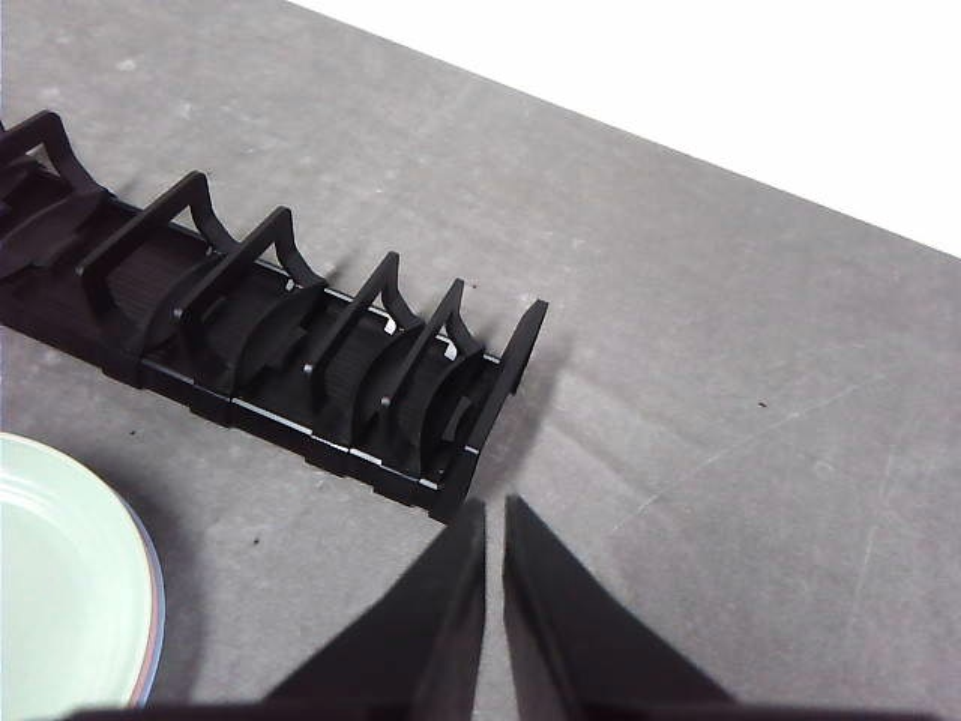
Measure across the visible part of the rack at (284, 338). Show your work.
Actual size ≈ 12.9 cm
Edges: (198, 415), (278, 208)
Size in the image = √((278 − 198)² + (415 − 208)²) = 222 px
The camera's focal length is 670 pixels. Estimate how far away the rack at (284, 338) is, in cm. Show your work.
Depth = focal length × actual size ÷ size in the image = 670 × 12.9 ÷ 222 = 38.9 cm
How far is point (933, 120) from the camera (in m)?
0.597
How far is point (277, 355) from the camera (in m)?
0.403
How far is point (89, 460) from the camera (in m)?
0.364
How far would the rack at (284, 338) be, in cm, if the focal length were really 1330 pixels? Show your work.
Depth = focal length × actual size ÷ size in the image = 1330 × 12.9 ÷ 222 = 77.3 cm
